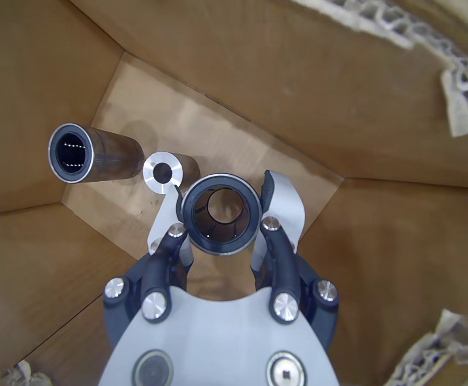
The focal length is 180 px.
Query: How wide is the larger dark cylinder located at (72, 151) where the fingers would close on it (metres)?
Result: ~0.046 metres
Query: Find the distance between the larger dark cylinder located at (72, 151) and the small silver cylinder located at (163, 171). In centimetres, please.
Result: ~8.9 centimetres
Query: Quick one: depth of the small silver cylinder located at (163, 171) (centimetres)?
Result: ~15.9 centimetres
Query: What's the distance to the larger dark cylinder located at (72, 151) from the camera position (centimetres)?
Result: ~15.8 centimetres
